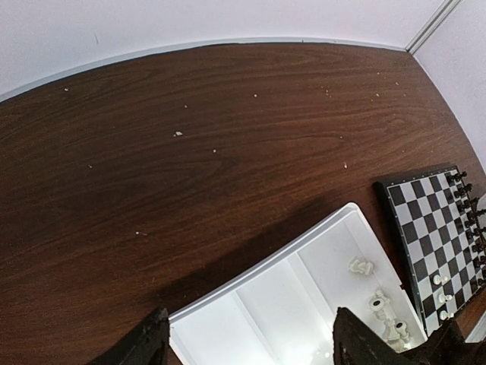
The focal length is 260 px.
1. How far is the white plastic tray at pixel 269,317 from me, looking through this camera?
The distance from the camera to the white plastic tray at pixel 269,317 is 0.271 m.
2. State the distance between the gripper fingertips and the board at pixel 421,201.
Measured at the fingertips, my distance to the board at pixel 421,201 is 0.407 m.
3. Should the TCP slide left or right to align with the white plastic tray at pixel 269,317?
From the hand's current position, the white plastic tray at pixel 269,317 is to the right.
